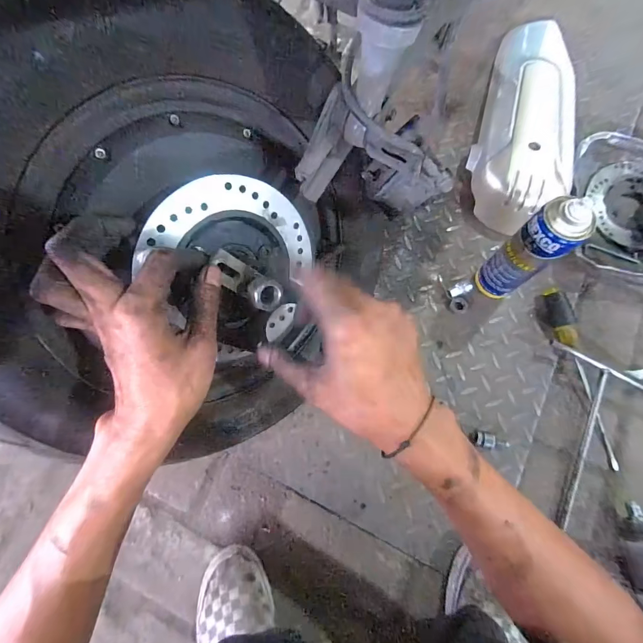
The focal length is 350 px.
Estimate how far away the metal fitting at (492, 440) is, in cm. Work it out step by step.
Opposite edges: (470, 434), (508, 447)
Actual span ≈ 6.1 cm
Span in pixels = √((508 − 470)² + (447 − 434)²) = 40 px
Distance = focal length × actual span ÷ span in pixels = 350 × 6.1 ÷ 40 = 53.4 cm
